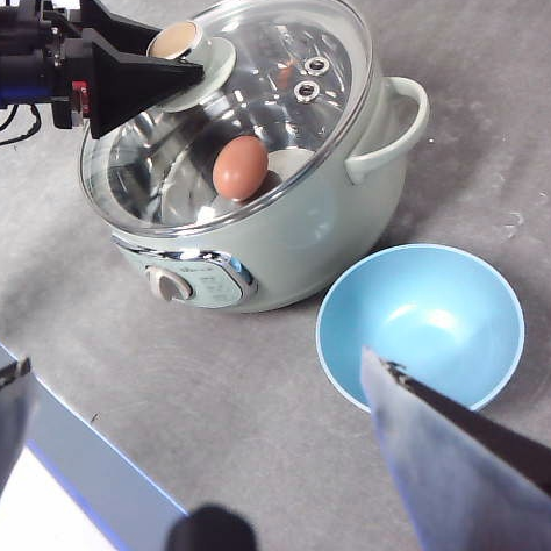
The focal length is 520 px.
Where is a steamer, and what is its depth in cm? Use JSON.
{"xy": [309, 249], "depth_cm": 35.9}
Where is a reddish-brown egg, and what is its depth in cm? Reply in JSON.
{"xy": [241, 167], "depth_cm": 42.1}
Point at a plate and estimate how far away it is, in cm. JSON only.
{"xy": [421, 313], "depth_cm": 36.7}
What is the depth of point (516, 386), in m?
0.333
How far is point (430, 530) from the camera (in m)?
0.103
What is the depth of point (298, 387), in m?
0.397
